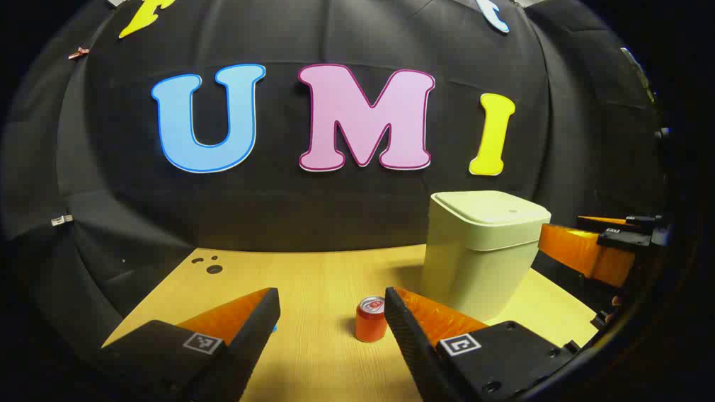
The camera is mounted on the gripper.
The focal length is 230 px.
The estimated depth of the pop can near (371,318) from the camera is 13.5 inches.
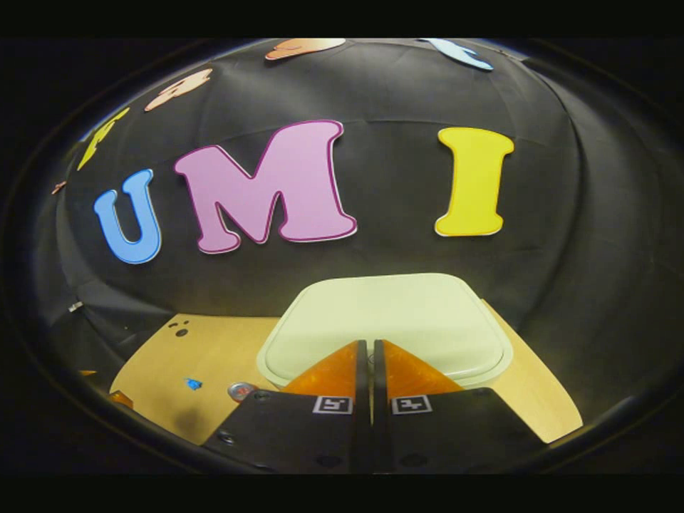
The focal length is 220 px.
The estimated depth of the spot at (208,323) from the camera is 25.0 inches.
